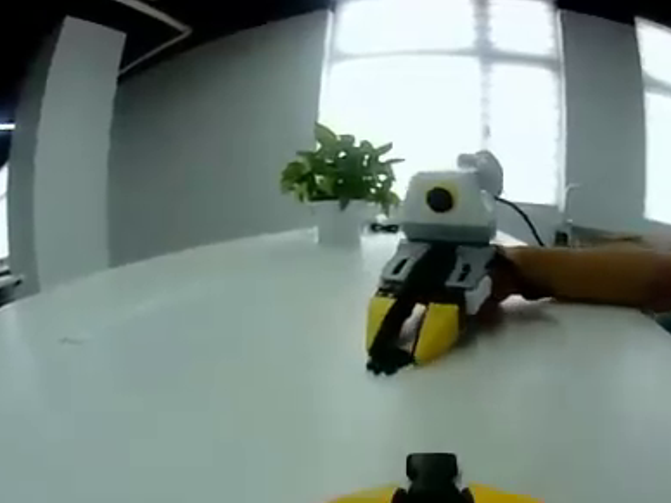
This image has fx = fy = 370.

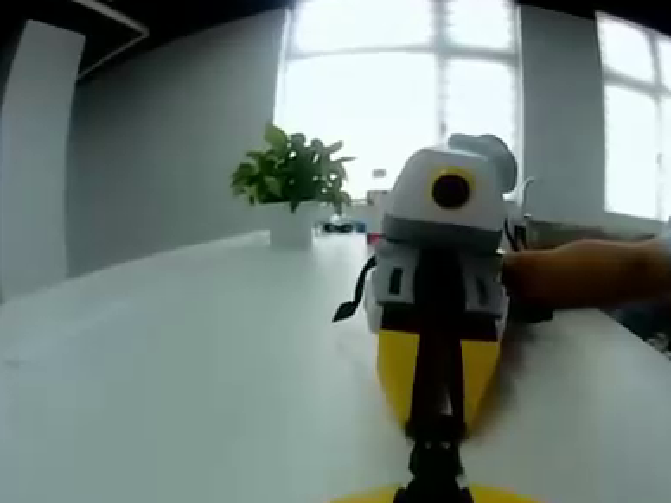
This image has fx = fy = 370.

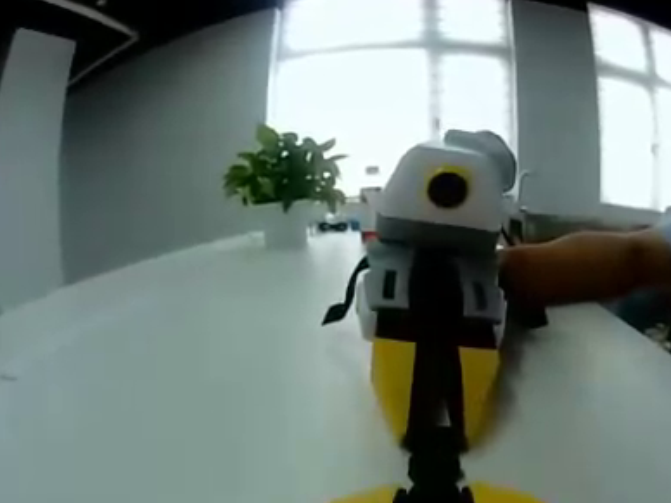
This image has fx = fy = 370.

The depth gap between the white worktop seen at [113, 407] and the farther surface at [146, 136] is 257.4 cm.
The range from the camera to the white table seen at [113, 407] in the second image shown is 19.5 cm.
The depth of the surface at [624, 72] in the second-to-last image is 193.8 cm.
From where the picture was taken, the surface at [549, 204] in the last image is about 221.9 cm away.
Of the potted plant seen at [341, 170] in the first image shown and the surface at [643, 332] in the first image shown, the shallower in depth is the surface at [643, 332] in the first image shown.
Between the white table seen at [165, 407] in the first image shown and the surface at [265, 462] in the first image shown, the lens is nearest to the surface at [265, 462] in the first image shown.
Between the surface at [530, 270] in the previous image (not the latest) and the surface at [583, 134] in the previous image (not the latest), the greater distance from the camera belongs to the surface at [583, 134] in the previous image (not the latest).
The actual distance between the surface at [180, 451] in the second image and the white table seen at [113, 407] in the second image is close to 8.4 cm.
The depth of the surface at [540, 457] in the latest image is 12.1 cm.
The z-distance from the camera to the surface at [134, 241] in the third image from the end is 332.5 cm.
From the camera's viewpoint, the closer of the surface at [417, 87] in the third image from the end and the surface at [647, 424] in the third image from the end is the surface at [647, 424] in the third image from the end.
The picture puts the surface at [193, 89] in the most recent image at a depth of 266.3 cm.
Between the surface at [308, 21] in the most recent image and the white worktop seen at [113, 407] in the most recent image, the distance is 302.9 cm.
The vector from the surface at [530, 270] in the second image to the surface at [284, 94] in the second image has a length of 271.6 cm.
